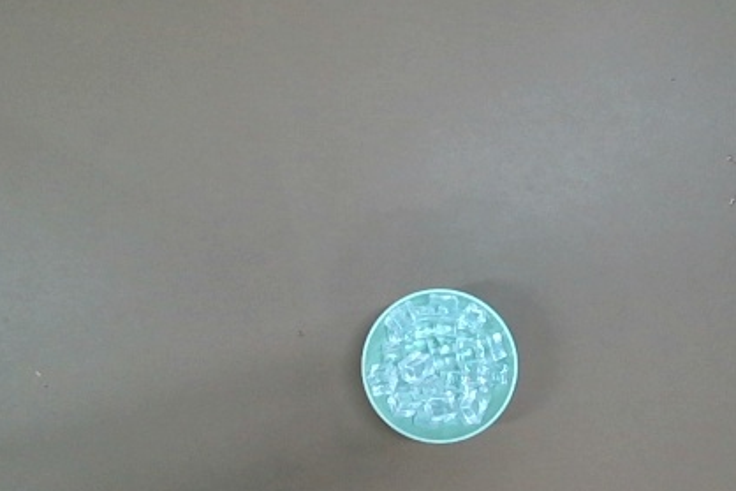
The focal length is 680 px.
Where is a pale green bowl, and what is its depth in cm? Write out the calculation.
Position in the image: (444, 435)
Endpoints: (361, 366), (518, 366)
Span in the image = 518 - 361 = 157 px
Physical span: about 13.7 cm
Distance = focal length * physical span / span in the image = 680 * 13.7 / 157 = 59.3 cm
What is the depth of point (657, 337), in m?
0.642
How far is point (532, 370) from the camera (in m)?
0.642
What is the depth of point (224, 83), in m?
0.629
